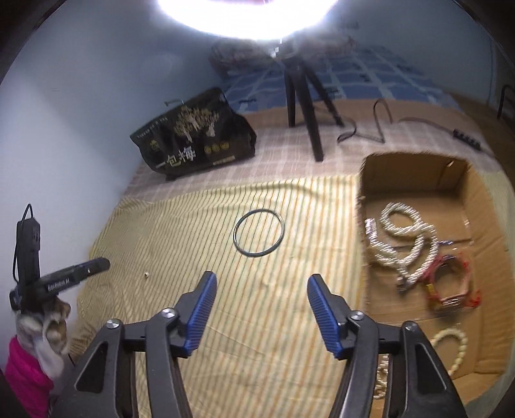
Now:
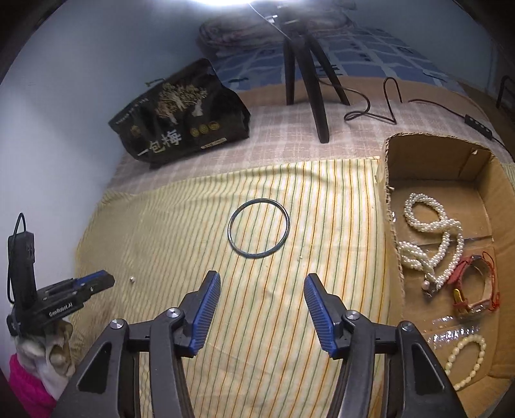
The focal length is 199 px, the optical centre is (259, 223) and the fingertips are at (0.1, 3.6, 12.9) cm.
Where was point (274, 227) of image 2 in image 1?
[272, 232]
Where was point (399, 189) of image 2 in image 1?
[379, 200]
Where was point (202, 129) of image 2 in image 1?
[214, 148]
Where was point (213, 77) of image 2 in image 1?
[224, 104]
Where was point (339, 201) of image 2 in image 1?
[326, 211]
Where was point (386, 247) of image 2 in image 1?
[363, 249]
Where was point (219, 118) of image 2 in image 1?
[228, 139]
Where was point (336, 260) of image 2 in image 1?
[321, 259]
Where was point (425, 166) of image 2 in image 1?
[402, 179]
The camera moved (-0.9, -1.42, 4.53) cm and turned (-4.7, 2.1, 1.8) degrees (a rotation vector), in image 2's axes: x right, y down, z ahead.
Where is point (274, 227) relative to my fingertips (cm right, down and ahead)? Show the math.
Match in image 1: (272, 232)
Lens distortion: small
Without the rotation = (272, 232) rotated by (4.7, -2.1, -1.8) degrees = (265, 215)
Parallax in y = 215 − 227 = -12 px
Pixels from centre = 215 − 223 = -8 px
Depth = (focal length × move down − pixels from centre × move ahead) ÷ parallax = (199 × (-1.42) − (-8) × 4.53) ÷ (-12) = (-282.58 − (-36.24)) ÷ (-12) = -246.34 ÷ (-12) = 20.5 cm
Right of the camera = (x − centre x) × depth ÷ focal length = (274 − 259) × 20.5 ÷ 199 = 1.5 cm
Down from the camera = (y − centre y) × depth ÷ focal length = (227 − 223) × 20.5 ÷ 199 = 0.4 cm
From the fingertips = (right, down, depth) − fingertips = (1.5, 0.4, 20.5) − (0.1, 3.6, 12.9) = (1.4, -3.2, 7.6) cm
Would closing now pinch that exact spot? no
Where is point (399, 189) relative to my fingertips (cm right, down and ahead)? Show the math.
Match in image 1: (379, 200)
Lens distortion: too large to triangulate
Estimated depth ≈ 17.0 cm
Right of the camera ≈ 14.9 cm
Down from the camera ≈ -3.6 cm
From the fingertips = (right, down, depth) − fingertips = (14.9, -3.6, 17.0) − (0.1, 3.6, 12.9) = (14.8, -7.2, 4.1) cm
Would closing now pinch that exact spot? no
